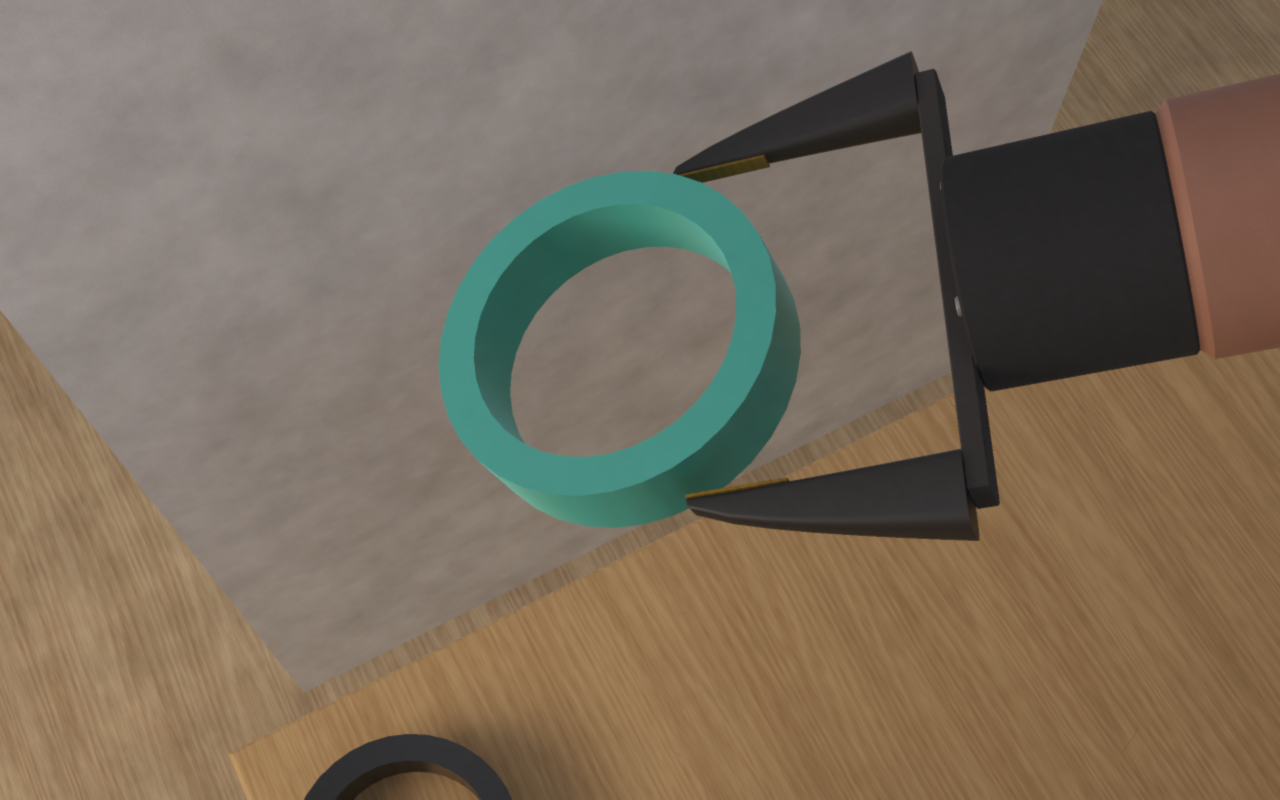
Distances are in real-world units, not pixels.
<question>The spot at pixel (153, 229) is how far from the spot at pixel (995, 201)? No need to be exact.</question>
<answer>49 centimeters</answer>
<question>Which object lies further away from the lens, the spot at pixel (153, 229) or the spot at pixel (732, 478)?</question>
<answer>The spot at pixel (153, 229)</answer>
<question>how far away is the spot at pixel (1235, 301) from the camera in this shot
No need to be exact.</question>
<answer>37 centimeters</answer>
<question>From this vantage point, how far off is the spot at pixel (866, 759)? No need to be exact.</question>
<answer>72 centimeters</answer>
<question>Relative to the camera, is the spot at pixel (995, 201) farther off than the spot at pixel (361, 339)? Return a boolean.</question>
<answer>False</answer>
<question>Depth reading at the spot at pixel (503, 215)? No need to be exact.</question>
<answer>89 centimeters</answer>
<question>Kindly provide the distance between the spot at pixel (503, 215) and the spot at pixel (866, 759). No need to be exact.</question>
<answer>36 centimeters</answer>
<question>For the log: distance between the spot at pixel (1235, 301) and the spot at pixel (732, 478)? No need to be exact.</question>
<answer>13 centimeters</answer>
